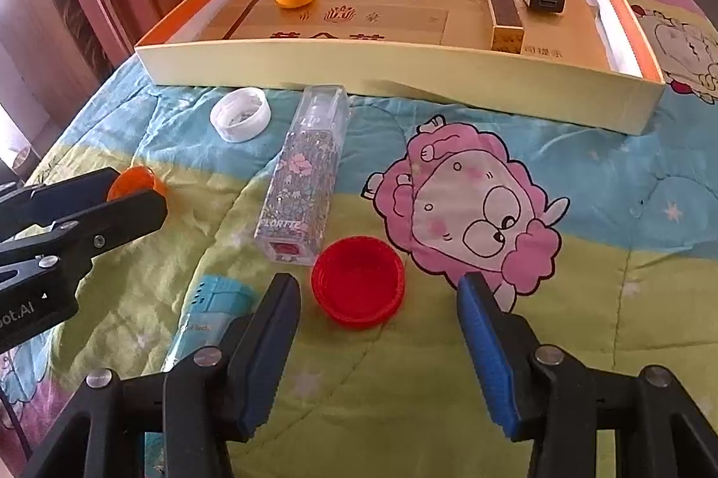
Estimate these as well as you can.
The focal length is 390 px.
Query: How wide is the red cap seen at (359, 279) from the gripper's point of view? No need to be exact.
Result: 3cm.
Query: I need to know which of the red cap seen at (359, 279) and the white cap seen at (240, 116) is farther from the camera.
Result: The white cap.
Query: If you measured straight from the red cap seen at (359, 279) to the white cap seen at (240, 116) with a ruler, what would you get? No need to be exact.
Result: 11cm.
